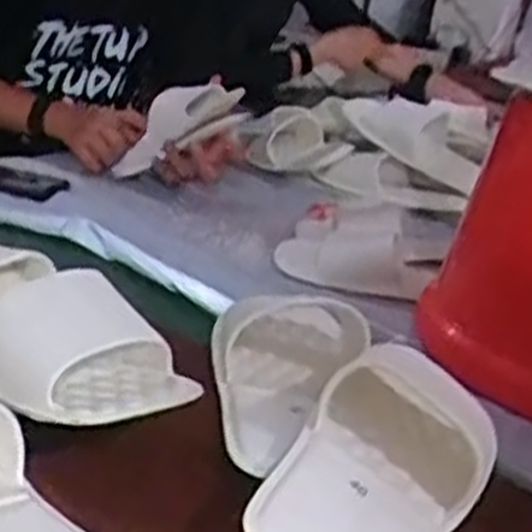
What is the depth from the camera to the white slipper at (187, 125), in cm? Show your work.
Opposite edges: (111, 167), (238, 102)
Real size parallel to the image plane ≈ 18.8 cm
Apparent size = √((238 - 111)² + (167 - 102)²) = 143 px
Focal length ≈ 960 px
Depth = focal length · real size / apparent size = 960 · 18.8 / 143 = 126.2 cm
